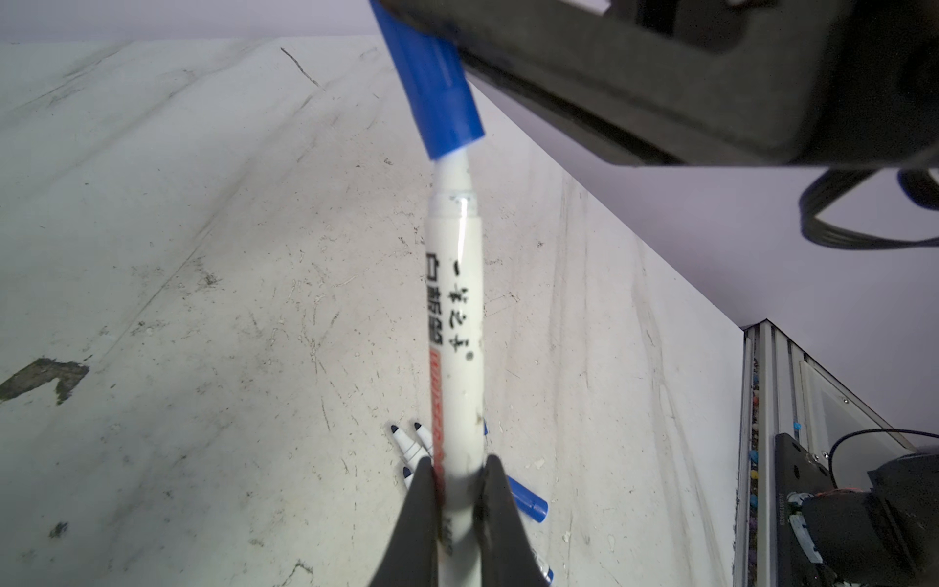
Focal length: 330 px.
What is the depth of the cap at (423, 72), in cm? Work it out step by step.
Actual size ≈ 1.3 cm
Endpoints: (401, 81), (459, 59)
Size in pixels = √((459 − 401)² + (81 − 59)²) = 62 px
Distance from the camera = focal length × actual size ÷ size in pixels = 330 × 1.3 ÷ 62 = 6.9 cm
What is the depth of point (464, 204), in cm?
7.1
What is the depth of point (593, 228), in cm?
48.1
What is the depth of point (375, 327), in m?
0.265
